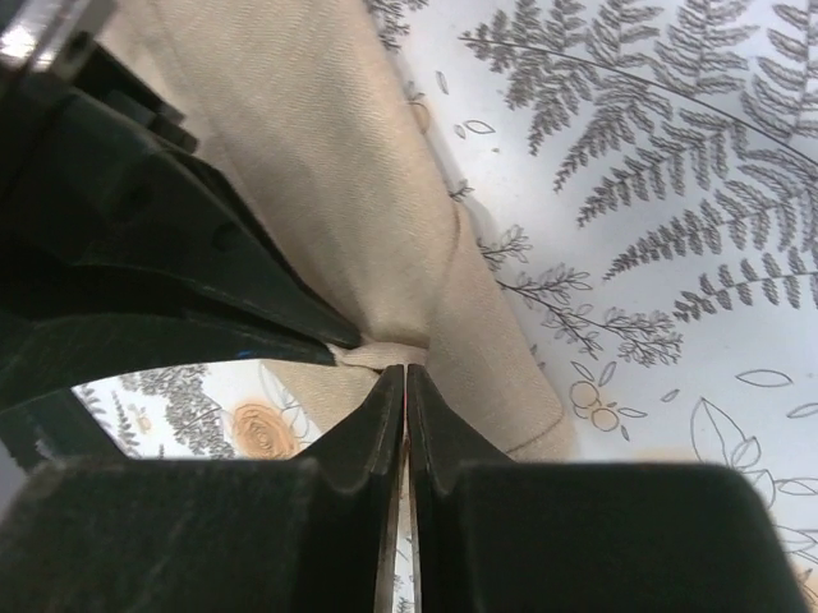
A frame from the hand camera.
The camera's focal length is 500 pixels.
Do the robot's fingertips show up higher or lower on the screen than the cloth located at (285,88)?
Lower.

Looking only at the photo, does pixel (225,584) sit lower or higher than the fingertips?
Lower.

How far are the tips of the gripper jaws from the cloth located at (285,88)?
10.5 cm.

